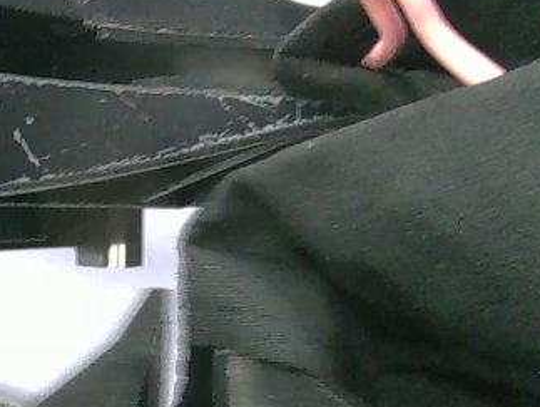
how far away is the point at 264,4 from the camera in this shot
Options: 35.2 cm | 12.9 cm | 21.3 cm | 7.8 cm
12.9 cm
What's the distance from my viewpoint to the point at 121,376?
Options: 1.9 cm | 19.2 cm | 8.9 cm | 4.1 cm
8.9 cm
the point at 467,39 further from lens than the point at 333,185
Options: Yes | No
Yes
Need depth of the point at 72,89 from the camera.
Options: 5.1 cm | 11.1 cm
11.1 cm
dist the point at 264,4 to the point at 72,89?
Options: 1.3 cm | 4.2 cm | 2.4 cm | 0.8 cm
4.2 cm
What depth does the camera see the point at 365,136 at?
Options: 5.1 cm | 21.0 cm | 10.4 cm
10.4 cm
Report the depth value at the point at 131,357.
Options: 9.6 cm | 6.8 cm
9.6 cm
